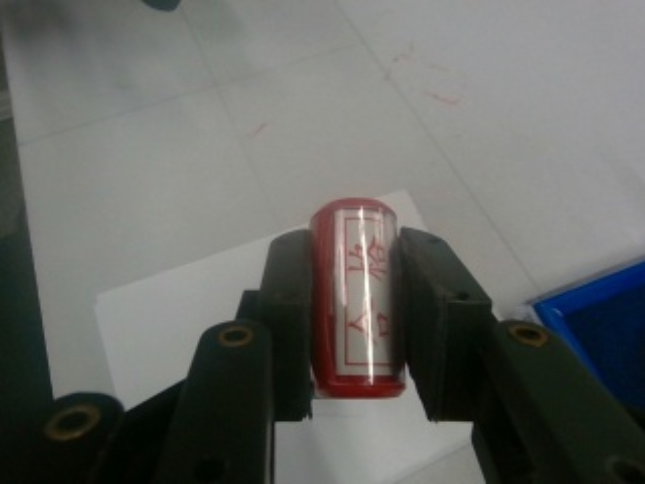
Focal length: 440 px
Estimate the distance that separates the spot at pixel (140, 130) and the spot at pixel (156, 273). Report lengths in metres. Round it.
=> 0.08 m
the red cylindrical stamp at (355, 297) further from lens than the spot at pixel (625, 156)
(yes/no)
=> no
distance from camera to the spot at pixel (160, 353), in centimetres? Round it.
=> 17 cm
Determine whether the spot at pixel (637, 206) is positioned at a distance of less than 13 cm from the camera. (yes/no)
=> no
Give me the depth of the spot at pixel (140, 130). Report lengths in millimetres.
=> 226 mm
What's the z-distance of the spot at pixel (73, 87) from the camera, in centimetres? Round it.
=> 24 cm
